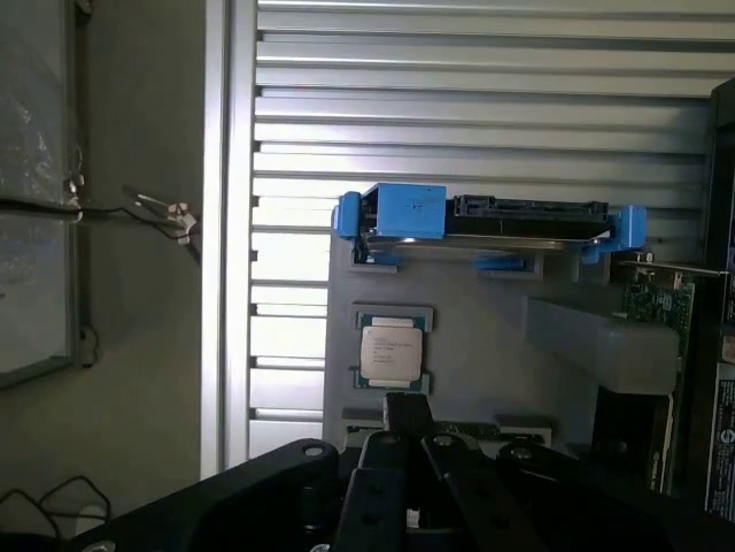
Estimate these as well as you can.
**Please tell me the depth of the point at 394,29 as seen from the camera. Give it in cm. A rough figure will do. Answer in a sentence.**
Looking through the camera, the point at 394,29 is about 32cm away.

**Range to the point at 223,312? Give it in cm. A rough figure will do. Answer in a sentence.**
The range from the camera to the point at 223,312 is 34cm.

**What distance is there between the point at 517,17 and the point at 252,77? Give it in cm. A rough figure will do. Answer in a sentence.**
The point at 517,17 and the point at 252,77 are 20cm apart.

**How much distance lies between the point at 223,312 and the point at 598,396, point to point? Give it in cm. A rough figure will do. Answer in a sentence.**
The distance separating the point at 223,312 and the point at 598,396 is roughly 27cm.

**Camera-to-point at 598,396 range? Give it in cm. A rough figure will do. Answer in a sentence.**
The point at 598,396 appears at a camera distance of 30cm.

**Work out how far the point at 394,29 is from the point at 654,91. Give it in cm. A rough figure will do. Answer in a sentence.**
Taking depth into account, the point at 394,29 and the point at 654,91 are 19cm apart.

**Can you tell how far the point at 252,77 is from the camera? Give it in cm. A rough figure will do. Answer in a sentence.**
From where the picture was taken, the point at 252,77 is about 33cm away.

